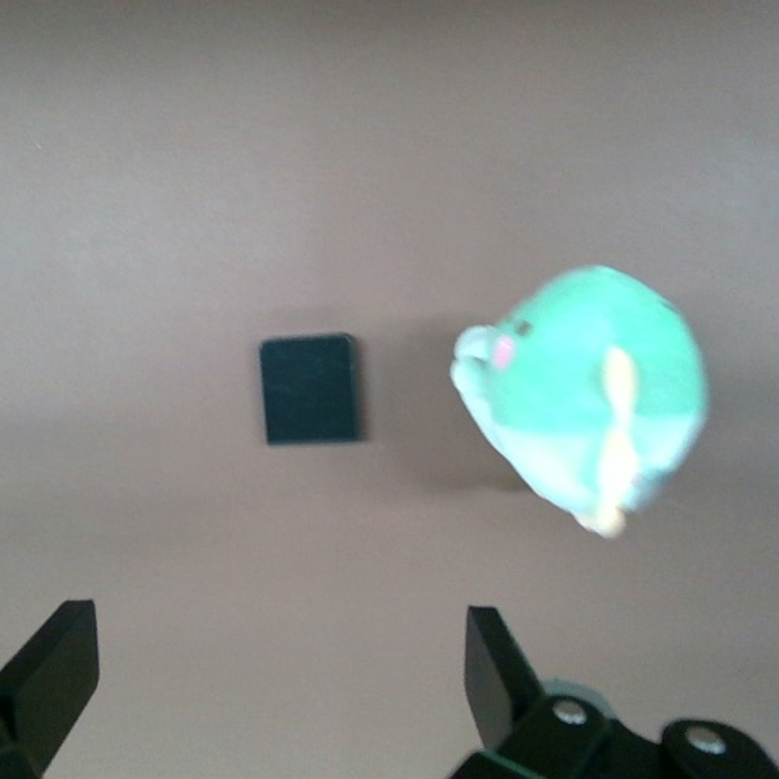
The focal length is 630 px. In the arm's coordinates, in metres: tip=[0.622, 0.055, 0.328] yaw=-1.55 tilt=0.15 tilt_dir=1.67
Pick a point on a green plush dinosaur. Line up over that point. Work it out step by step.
Green plush dinosaur: at (586, 385)
Where the gripper would land: (375, 414)
Offset right in the image ≈ 0.112 m
Offset up in the image ≈ 0.044 m
Image right, in the arm's axes = (cos(yaw), sin(yaw)) = (cos(-1.55), sin(-1.55)) = (0.021, -1.000)
Image up, in the arm's axes = (-sin(yaw), cos(yaw)) = (1.000, 0.021)
Move = offset right × image right + offset up × image up = 0.112 × (0.021, -1.000) + 0.044 × (1.000, 0.021) = (0.046, -0.111) m
New position = tip + move = (0.622, 0.055) + (0.046, -0.111) = (0.668, -0.056) m
Length of the move = √(0.046² + (-0.111)²) = 0.120 m
Lined up already (within 0.02 m)? 0.120 ≥ 0.02, so no
